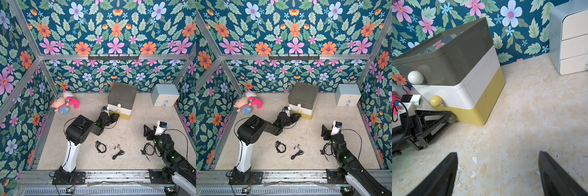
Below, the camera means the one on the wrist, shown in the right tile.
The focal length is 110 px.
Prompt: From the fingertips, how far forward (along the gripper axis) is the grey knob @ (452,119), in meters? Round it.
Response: 0.20

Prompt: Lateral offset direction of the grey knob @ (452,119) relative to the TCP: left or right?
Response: left

